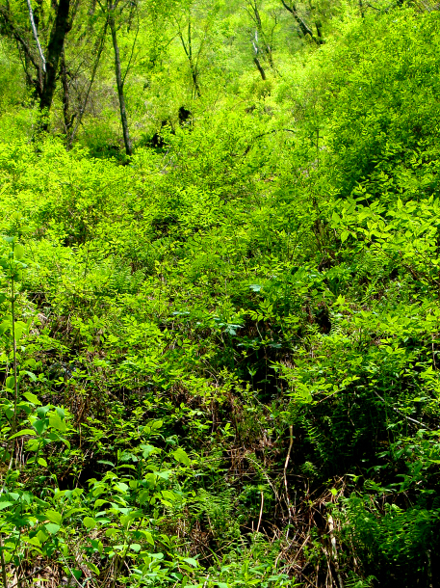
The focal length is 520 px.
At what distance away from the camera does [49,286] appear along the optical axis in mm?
5494

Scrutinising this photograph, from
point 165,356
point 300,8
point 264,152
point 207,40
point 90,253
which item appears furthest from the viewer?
point 300,8

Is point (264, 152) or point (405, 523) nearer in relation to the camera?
point (405, 523)

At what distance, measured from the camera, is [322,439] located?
3.74 metres

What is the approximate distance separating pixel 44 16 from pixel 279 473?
19.5 meters

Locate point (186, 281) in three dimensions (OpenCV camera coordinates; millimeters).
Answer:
(-380, -114, 5921)

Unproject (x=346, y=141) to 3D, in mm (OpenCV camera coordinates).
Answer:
(1609, -1911, 7157)

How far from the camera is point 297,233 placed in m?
5.89

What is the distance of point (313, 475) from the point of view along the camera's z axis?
146 inches

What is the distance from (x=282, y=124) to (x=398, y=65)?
9.38ft

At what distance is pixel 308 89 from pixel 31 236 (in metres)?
6.62

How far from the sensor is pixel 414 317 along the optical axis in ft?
11.4

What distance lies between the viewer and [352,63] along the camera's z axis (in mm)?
9214

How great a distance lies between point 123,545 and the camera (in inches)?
89.6

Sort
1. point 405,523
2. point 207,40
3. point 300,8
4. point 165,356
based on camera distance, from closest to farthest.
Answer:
point 405,523, point 165,356, point 207,40, point 300,8

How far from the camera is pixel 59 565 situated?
10.1 ft

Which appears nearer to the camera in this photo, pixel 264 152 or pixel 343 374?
pixel 343 374

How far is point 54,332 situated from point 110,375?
1151mm

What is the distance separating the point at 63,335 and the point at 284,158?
4.56 metres

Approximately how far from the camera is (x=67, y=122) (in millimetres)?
19840

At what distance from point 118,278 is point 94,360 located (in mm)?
1472

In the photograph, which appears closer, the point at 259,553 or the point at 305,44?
the point at 259,553

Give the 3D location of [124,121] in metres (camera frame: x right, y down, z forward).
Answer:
(-2.79, -4.89, 16.04)
